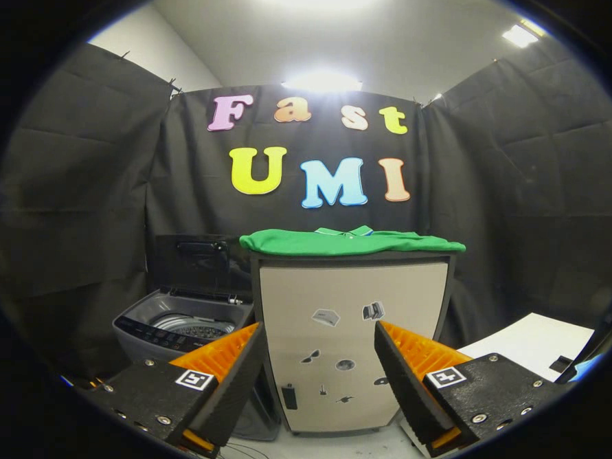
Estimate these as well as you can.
> need distance the green garment near (353,242) to the pale cabinet near (353,346)
Report lengths in inches. Number only.
9.9
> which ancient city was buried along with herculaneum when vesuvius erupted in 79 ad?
pompeii was buried in that eruption too.
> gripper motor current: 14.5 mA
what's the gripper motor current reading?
14.5 mA
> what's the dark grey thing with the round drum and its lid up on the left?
a top-loading washing machine
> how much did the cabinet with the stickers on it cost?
can't tell from the photo
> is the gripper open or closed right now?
it's open
